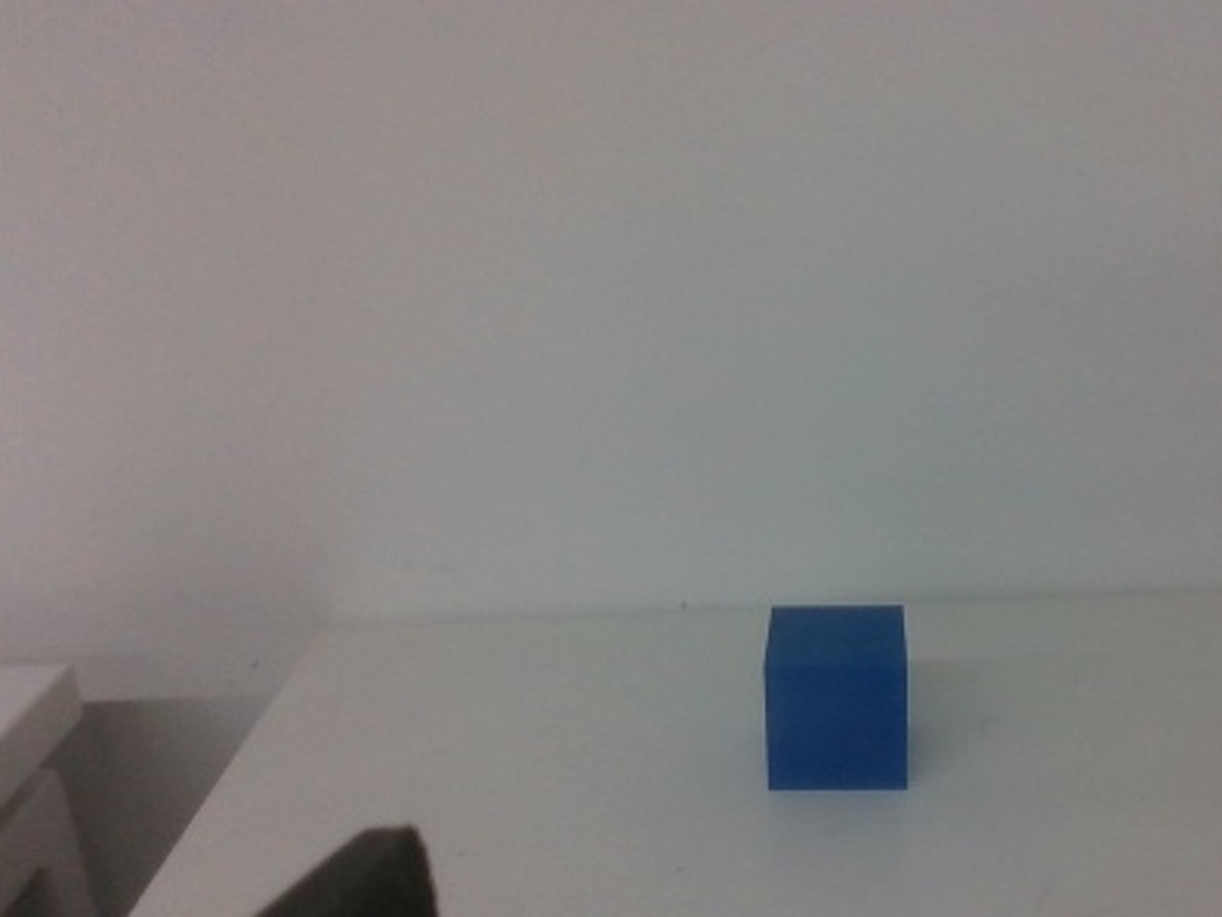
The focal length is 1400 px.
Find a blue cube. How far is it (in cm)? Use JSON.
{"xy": [834, 662], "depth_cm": 48.1}
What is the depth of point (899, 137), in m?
0.57
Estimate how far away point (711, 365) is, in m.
0.60
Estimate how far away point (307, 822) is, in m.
0.50
